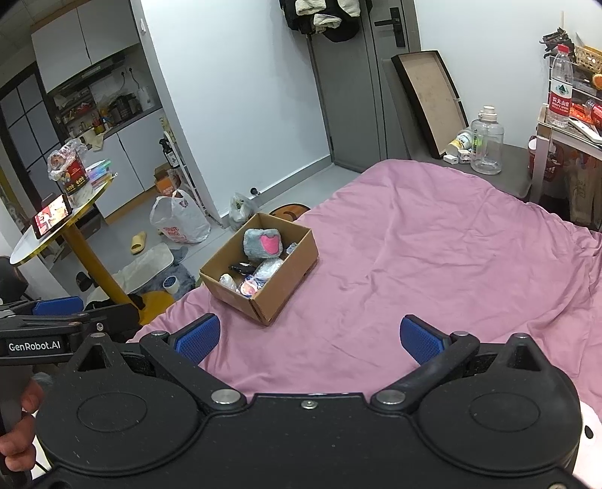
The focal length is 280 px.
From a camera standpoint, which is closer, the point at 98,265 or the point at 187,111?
the point at 98,265

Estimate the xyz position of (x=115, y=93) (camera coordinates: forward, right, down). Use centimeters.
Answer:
(191.3, -187.6, -149.3)

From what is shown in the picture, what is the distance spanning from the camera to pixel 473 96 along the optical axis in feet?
3.044

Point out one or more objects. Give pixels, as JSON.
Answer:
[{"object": "phone", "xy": [53, 216]}]

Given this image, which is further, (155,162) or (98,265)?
(155,162)

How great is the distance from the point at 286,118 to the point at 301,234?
49.51 inches

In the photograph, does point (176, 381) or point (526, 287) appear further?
point (526, 287)

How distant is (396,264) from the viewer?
21.69 inches

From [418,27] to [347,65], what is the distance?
526mm

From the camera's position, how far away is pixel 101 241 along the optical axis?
1.957 meters

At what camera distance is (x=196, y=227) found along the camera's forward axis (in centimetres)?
150.7

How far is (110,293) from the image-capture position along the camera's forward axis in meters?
0.979

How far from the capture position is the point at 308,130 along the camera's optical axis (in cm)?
172.4

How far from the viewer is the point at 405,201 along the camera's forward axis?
689mm

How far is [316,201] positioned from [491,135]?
1091mm

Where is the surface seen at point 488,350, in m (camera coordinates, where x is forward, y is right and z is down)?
(0.075, 0.059, 0.034)

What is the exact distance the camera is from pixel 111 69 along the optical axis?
178.5 centimetres

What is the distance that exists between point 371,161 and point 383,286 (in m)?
1.338
